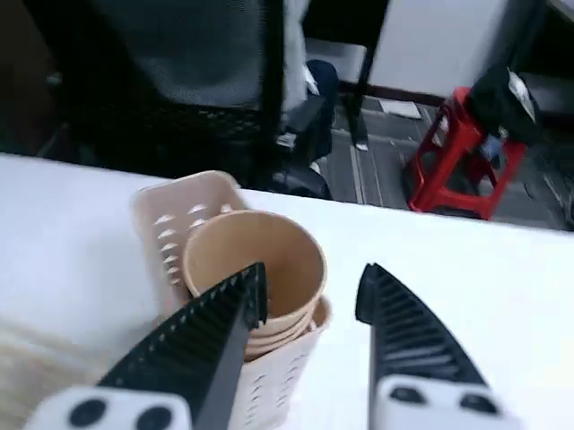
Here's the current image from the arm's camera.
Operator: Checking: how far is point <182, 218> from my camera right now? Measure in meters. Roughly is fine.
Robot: About 0.29 m
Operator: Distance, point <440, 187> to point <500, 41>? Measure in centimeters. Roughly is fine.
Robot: About 78 cm
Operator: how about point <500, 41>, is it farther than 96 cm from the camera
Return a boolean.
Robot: True
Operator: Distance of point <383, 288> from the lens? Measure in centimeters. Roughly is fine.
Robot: About 12 cm
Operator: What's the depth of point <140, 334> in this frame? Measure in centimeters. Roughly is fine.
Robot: About 36 cm
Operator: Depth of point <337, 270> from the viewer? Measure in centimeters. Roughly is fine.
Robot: About 44 cm
